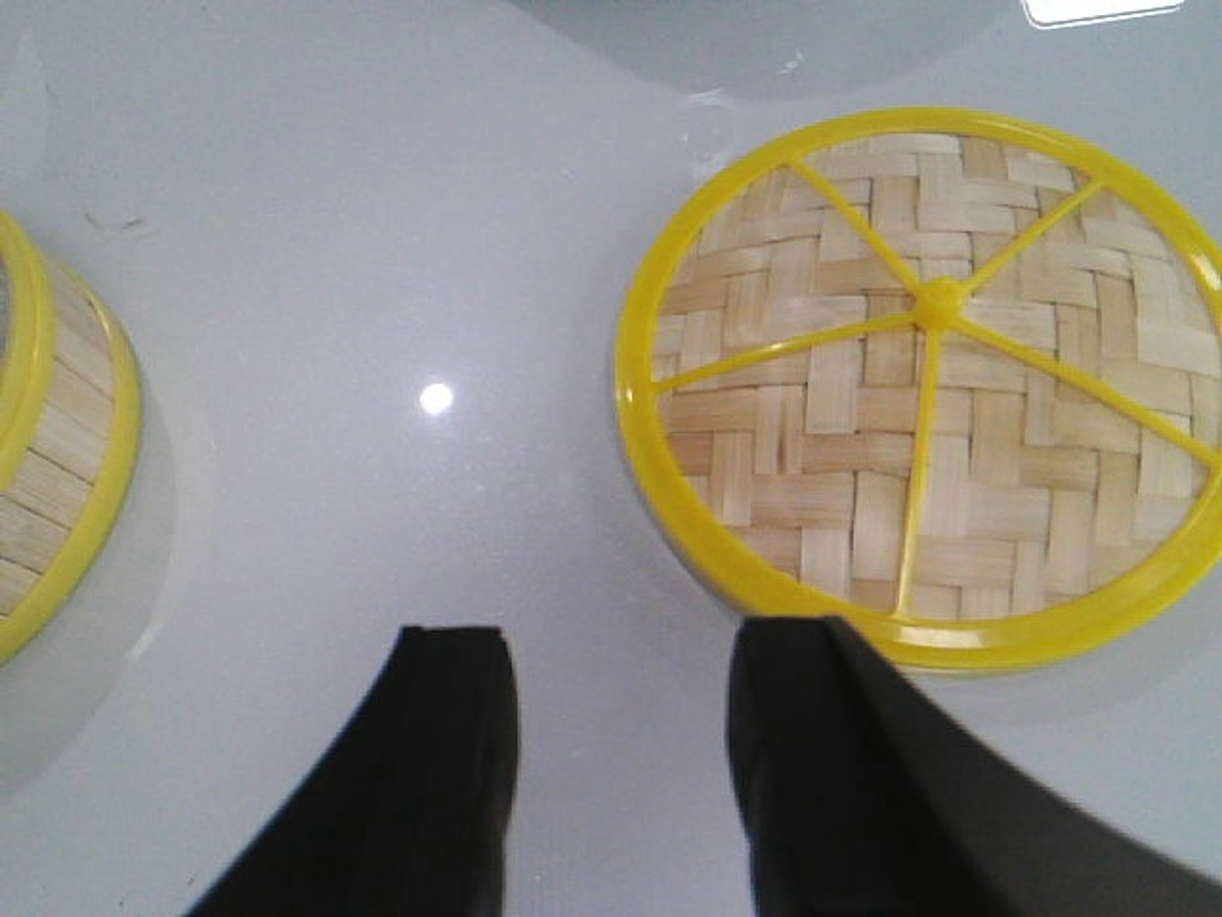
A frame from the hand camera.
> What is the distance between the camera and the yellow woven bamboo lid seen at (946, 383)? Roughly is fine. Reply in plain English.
The depth is 31 cm.
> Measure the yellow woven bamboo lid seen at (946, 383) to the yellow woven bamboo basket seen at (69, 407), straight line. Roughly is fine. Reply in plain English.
It's about 30 cm.
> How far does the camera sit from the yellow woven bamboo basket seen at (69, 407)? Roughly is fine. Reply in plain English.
About 34 cm from the camera.
